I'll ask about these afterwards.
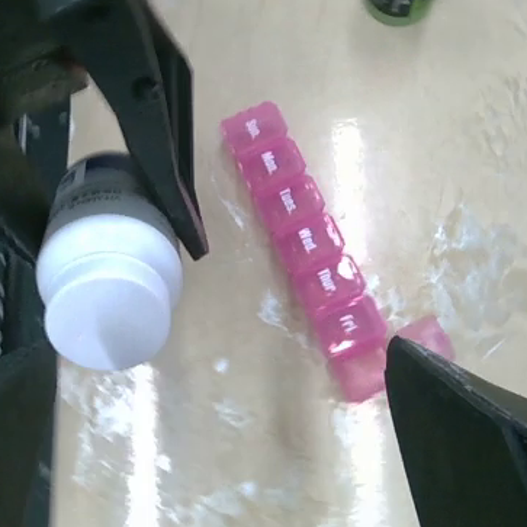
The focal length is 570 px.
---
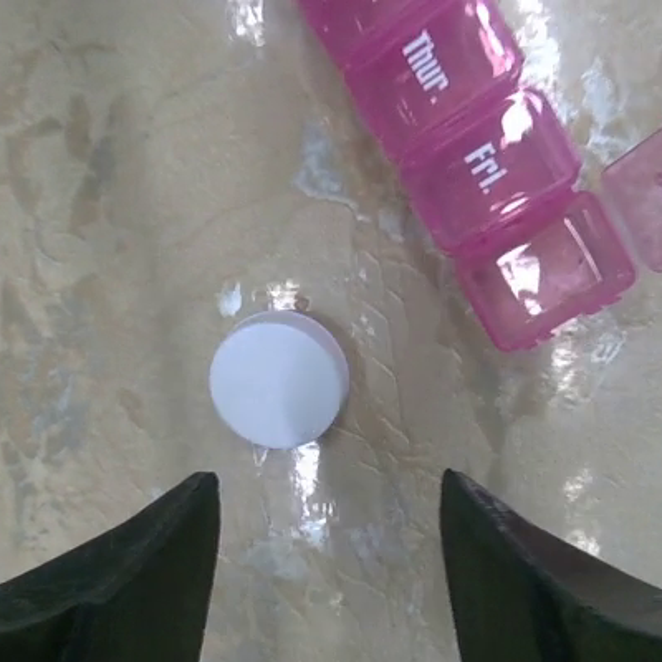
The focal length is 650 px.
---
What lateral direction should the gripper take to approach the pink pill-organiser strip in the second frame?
Right
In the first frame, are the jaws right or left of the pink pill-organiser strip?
Left
